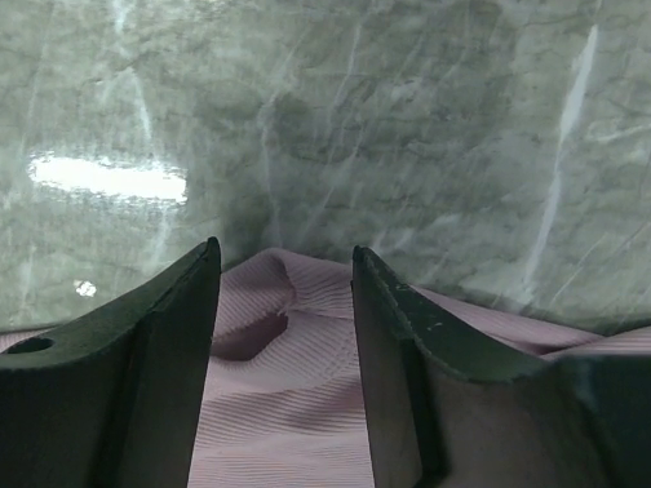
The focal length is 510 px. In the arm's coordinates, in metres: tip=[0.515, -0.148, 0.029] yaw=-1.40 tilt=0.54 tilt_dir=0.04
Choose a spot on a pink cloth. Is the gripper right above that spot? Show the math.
Pink cloth: at (283, 437)
Spot straight below the gripper: (284, 237)
Error right in the picture: about -0.001 m
Error up in the picture: about -0.076 m
Picture right, in the arm's axes = (cos(yaw), sin(yaw)) = (cos(-1.40), sin(-1.40)) = (0.170, -0.985)
Picture up, in the arm's axes = (-sin(yaw), cos(yaw)) = (0.985, 0.170)
Move = error right * picture right + error up * picture up = -0.001 * (0.170, -0.985) + (-0.076) * (0.985, 0.170) = (-0.075, -0.012) m
Target = tip + move = (0.515, -0.148) + (-0.075, -0.012) = (0.440, -0.160) m
Distance to move = sqrt((-0.075)^2 + (-0.012)^2) = 0.076 m
Lined up (within 0.02 m)? 0.076 >= 0.02, so no
